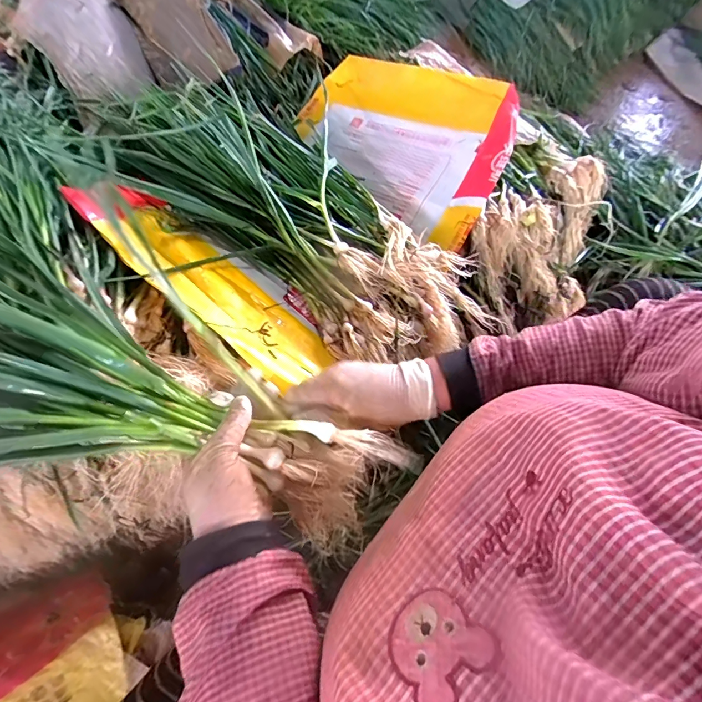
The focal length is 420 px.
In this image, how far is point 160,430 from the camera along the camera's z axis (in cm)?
34.1

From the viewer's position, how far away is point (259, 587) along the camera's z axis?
0.947 feet

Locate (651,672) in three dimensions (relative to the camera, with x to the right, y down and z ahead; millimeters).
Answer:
(114, 123, 158)

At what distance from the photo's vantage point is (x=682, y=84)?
5.009 ft

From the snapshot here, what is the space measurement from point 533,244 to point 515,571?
633 millimetres

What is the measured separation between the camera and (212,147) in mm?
599

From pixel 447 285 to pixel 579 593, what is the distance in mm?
528

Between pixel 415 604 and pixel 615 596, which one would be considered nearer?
pixel 615 596

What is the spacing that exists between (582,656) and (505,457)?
0.106 m

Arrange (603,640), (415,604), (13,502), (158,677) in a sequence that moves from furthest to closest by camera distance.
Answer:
(13,502)
(158,677)
(415,604)
(603,640)

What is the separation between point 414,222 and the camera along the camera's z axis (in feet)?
2.415

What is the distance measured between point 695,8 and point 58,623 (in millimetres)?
2454

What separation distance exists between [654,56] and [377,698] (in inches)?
87.80

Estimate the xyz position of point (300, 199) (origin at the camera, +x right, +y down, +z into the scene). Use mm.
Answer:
(-76, -228, 628)

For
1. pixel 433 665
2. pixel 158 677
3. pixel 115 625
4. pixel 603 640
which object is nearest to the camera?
pixel 603 640

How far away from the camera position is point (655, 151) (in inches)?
53.59

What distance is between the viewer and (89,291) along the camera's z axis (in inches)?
17.58

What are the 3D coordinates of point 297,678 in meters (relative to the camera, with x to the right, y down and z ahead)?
(-0.035, 0.217, 0.275)

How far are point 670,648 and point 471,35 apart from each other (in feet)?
5.441

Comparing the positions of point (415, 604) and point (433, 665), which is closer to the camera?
point (433, 665)

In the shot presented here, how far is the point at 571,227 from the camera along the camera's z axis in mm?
788

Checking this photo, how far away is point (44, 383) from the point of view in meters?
0.344

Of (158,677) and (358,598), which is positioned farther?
(158,677)
